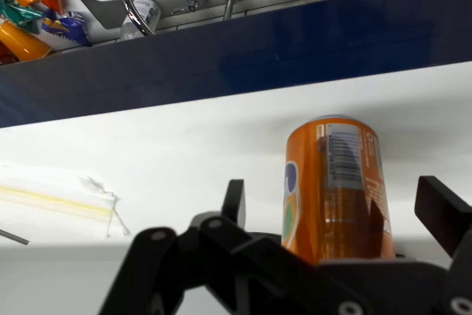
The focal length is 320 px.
what is distance of the orange can at (317,186) to the camera
Give it in cm. Digits only.
Answer:
16.2
Can I get the width of the barcode at (342,139)? Give it in cm. Digits only.
Answer:
1.8
What's the depth of the barcode at (342,139) in this frame? Give it in cm. Digits only.
Answer:
17.3
How far are the orange can at (317,186) and the barcode at (342,139) from each other? Give it in cm. Digits only.
Answer:
3.1
